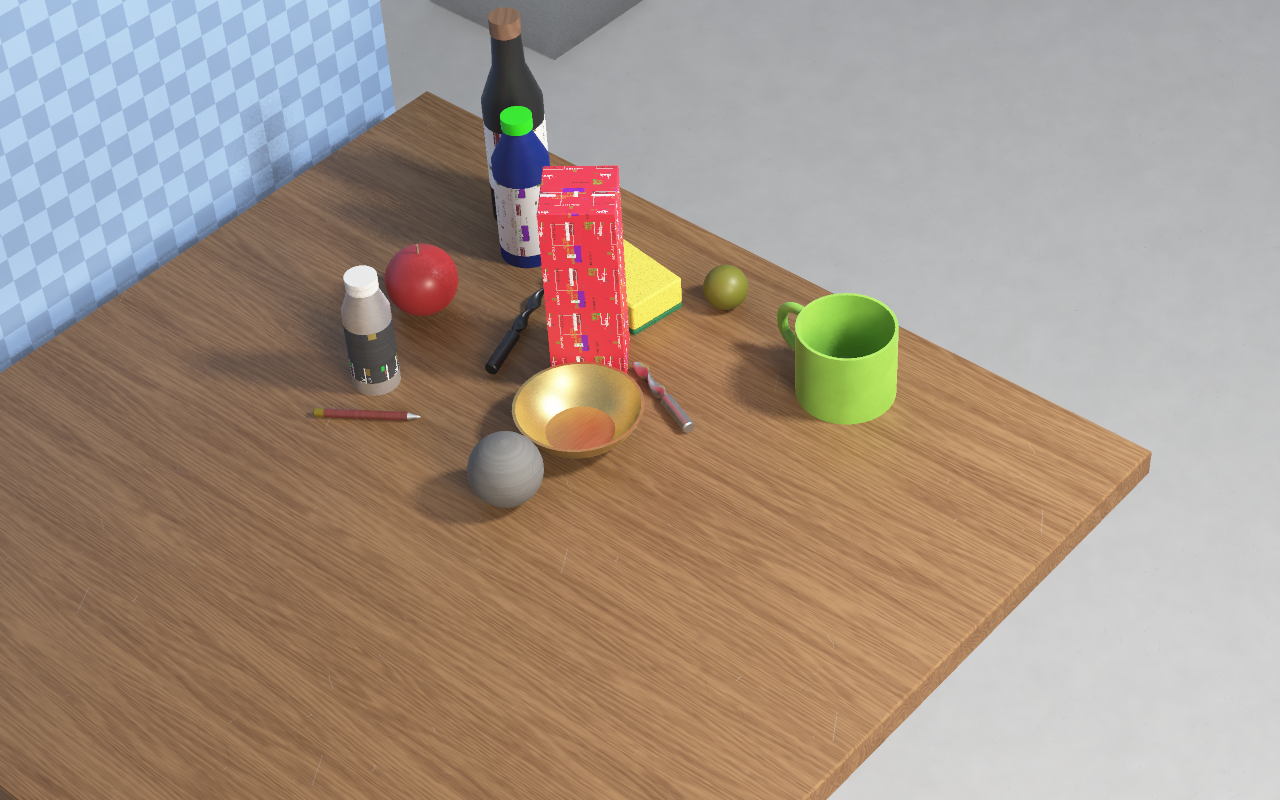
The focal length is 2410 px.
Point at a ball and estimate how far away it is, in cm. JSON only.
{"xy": [505, 469], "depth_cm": 205.9}
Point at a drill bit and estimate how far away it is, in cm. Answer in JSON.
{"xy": [665, 398], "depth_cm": 218.2}
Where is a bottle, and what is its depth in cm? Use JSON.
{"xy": [518, 187], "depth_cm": 227.9}
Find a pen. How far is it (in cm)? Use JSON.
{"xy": [363, 414], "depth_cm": 219.2}
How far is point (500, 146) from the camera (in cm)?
227.1
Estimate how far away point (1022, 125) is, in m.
4.015
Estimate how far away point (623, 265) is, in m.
2.183
